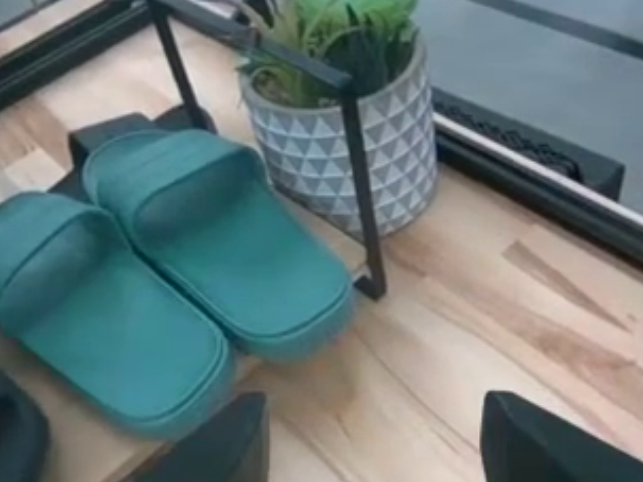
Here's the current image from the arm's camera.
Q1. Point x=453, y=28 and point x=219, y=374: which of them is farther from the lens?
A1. Farther: point x=453, y=28

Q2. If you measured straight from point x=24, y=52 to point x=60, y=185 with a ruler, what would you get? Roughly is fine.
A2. Best guess: 30 centimetres.

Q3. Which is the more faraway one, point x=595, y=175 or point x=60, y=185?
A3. The more distant is point x=595, y=175.

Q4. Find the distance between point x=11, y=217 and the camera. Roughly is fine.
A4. Looks like 48 centimetres.

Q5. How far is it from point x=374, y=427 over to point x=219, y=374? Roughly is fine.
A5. It's about 11 centimetres.

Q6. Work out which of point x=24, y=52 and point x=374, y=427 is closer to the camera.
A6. Pretty sure it's point x=374, y=427.

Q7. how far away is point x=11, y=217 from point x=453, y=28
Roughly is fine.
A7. approx 209 centimetres

